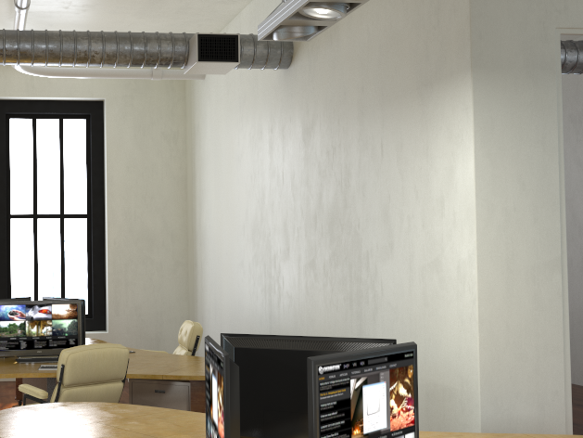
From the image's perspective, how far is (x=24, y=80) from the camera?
1103 centimetres

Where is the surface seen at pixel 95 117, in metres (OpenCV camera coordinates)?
(-2.74, -1.47, 11.56)

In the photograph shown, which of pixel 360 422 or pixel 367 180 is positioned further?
pixel 367 180

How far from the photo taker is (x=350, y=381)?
3.29m

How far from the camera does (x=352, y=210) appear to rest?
6.82 metres

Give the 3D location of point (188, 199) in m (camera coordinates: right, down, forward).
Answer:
(-1.43, -0.27, 11.70)

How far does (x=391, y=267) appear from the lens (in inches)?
246

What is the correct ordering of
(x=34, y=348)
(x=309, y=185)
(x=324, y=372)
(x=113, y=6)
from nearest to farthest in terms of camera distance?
(x=324, y=372)
(x=34, y=348)
(x=309, y=185)
(x=113, y=6)

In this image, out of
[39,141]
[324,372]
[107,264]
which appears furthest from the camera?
[39,141]

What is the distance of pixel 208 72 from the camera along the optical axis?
7.83m

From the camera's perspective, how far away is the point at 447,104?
5.59 m

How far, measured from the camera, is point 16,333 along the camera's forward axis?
7.07 m

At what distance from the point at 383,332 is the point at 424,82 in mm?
1810

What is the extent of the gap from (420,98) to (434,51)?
0.32 metres

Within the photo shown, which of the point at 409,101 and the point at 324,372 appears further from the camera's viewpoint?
the point at 409,101

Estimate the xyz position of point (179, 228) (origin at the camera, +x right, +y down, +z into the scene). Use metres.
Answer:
(-1.56, 0.14, 11.72)

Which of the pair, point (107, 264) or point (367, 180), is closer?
point (367, 180)

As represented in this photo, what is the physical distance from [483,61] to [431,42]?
492 mm

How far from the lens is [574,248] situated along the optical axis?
11.9 m

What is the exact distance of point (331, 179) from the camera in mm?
7201

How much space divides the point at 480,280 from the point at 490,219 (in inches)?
14.5

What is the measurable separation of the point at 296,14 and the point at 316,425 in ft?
7.39

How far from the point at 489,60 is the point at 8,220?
7719 mm
